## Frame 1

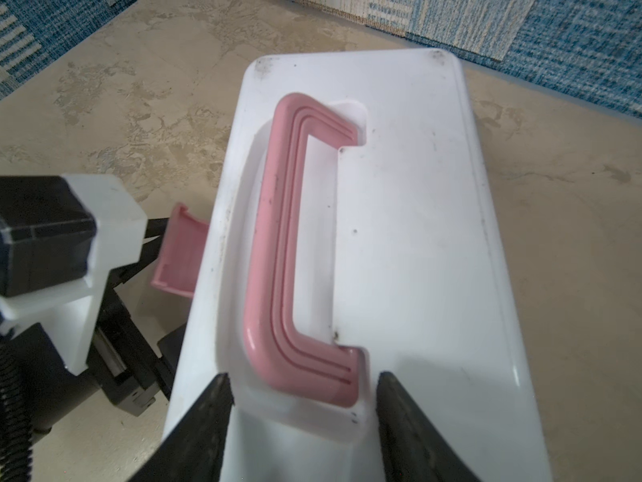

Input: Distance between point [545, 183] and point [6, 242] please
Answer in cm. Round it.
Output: 38 cm
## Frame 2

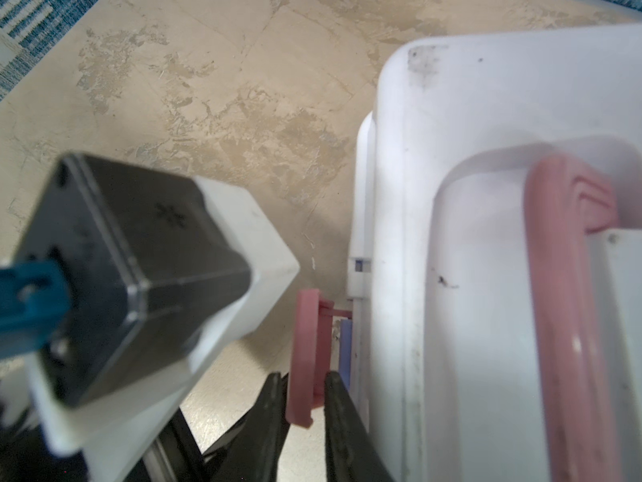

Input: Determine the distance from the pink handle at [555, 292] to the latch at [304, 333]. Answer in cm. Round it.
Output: 8 cm
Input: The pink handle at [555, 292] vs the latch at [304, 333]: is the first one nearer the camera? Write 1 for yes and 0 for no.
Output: 1
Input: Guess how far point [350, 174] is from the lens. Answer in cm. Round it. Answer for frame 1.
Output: 14 cm
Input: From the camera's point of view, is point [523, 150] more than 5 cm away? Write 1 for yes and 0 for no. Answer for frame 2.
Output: 1
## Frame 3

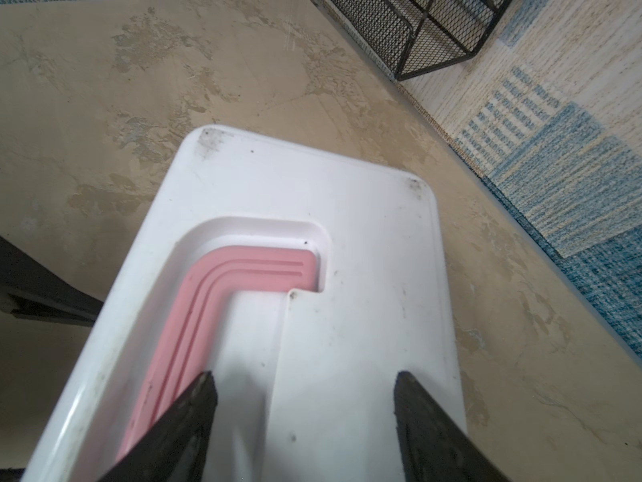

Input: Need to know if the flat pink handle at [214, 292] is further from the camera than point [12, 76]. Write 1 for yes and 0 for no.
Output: 0
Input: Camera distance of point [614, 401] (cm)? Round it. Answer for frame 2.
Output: 8 cm
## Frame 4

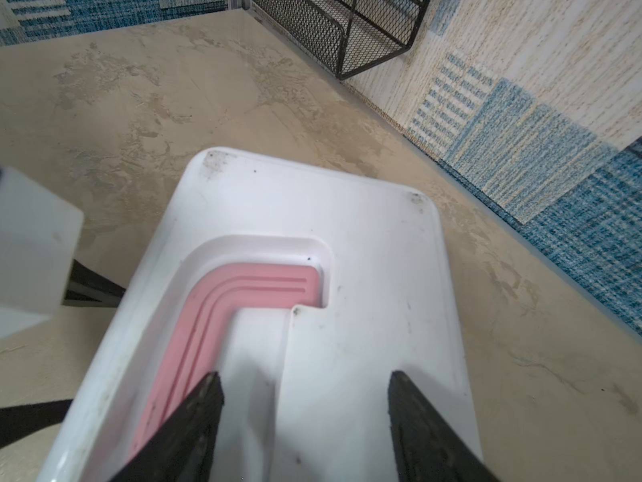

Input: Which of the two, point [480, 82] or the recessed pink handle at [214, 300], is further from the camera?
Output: point [480, 82]
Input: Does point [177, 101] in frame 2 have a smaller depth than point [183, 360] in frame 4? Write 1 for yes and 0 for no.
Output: 0
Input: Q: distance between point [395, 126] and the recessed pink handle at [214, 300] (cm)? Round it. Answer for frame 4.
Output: 39 cm
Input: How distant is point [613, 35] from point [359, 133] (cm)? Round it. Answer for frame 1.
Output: 34 cm
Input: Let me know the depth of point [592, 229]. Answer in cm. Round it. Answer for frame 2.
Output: 9 cm
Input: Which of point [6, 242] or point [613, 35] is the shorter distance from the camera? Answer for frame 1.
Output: point [6, 242]
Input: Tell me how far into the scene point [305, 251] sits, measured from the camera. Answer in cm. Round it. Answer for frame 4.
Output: 13 cm
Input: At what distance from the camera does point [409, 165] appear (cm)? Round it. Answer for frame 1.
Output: 14 cm
